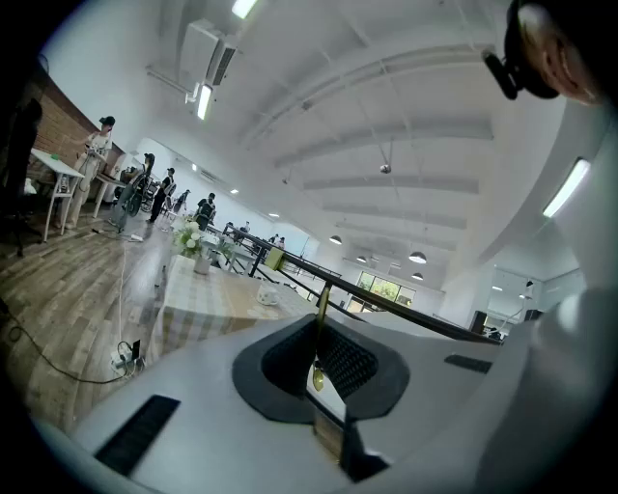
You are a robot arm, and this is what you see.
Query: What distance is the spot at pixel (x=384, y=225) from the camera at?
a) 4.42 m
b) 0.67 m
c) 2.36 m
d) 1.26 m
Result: a)
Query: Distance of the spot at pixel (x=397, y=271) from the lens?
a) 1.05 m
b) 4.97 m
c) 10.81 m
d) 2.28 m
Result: b)
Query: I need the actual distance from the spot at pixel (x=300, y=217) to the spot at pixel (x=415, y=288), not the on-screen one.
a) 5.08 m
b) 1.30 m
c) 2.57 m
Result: a)
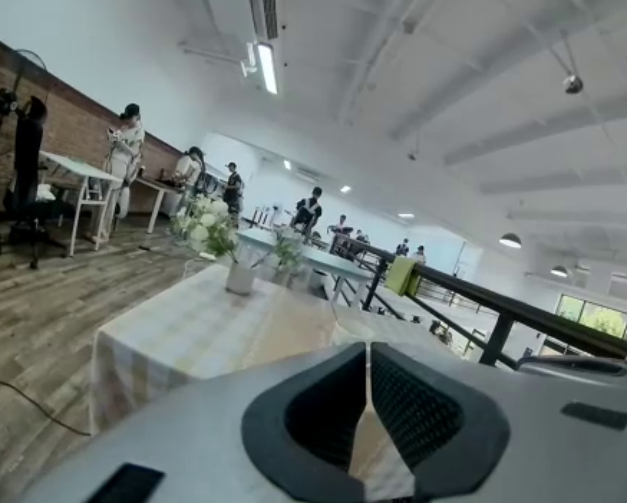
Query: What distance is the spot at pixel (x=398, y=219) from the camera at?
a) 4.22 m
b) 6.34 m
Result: a)
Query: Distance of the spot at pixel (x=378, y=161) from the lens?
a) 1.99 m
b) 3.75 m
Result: b)
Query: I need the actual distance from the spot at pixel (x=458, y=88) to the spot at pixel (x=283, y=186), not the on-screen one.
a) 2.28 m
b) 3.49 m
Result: b)
